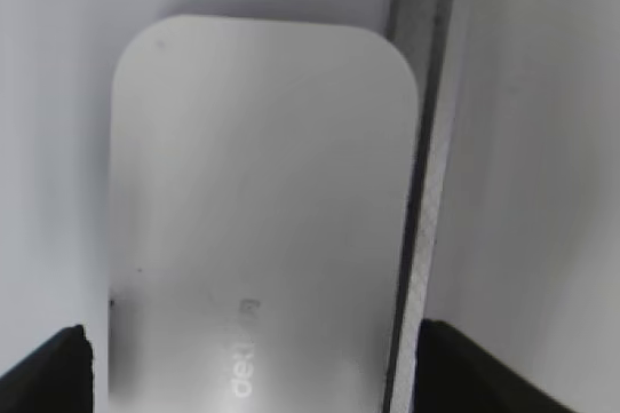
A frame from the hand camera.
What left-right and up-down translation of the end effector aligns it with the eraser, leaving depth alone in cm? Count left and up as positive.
-0.2, +1.0
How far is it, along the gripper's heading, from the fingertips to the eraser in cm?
0.9
